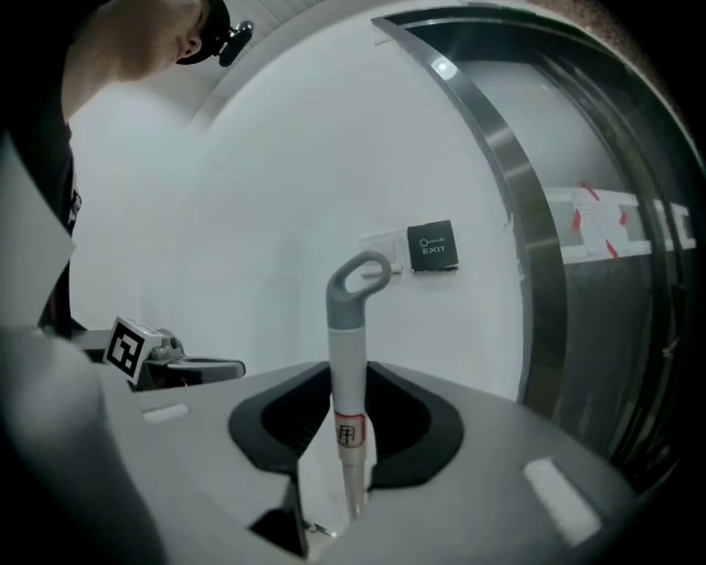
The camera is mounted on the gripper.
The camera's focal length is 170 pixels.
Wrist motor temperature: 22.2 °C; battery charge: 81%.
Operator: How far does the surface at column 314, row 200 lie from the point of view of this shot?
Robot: 16.6 in
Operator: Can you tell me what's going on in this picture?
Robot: A gripper is at a long light-coloured handle with a grey looped end, in front of a white wall. A dark glass door or panel with a metal frame is on the right, and part of a person is visible at the upper left. A black-and-white square marker sits on some equipment at the lower left.
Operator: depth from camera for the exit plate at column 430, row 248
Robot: 11.5 in
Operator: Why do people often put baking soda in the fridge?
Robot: It helps absorb unpleasant smells.
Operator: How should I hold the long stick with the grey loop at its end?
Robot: Grip it firmly around the shaft.
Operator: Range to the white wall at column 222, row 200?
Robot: 26.4 in
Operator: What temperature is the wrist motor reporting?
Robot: The wrist motor is reporting 22.2 °C.
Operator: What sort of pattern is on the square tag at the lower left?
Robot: A blocky black-and-white pattern.
